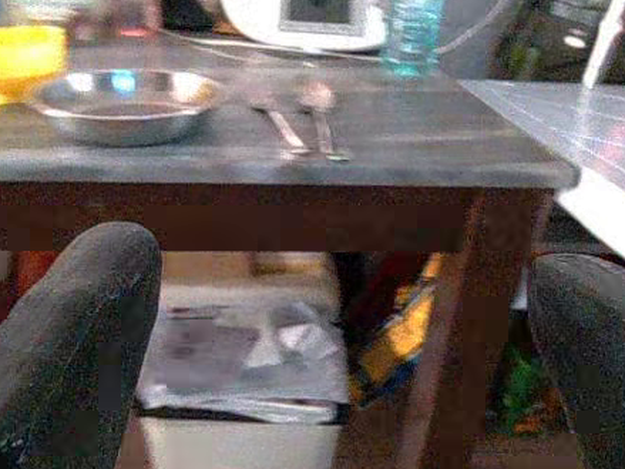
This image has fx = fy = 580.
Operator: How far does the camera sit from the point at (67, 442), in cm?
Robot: 6.5
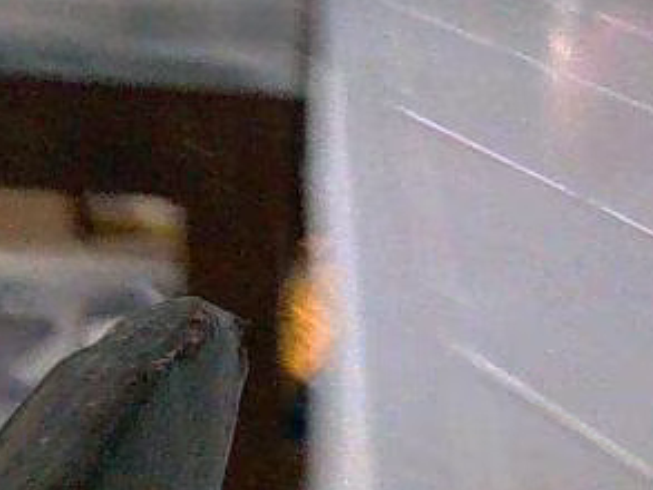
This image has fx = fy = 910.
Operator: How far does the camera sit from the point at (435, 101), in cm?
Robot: 39.5
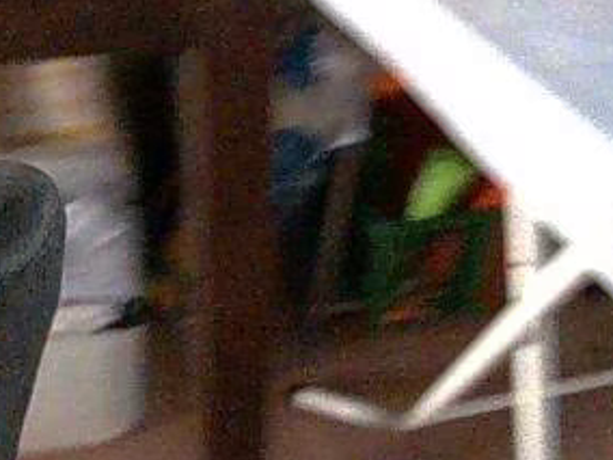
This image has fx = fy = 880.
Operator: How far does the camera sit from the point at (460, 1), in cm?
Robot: 41.8
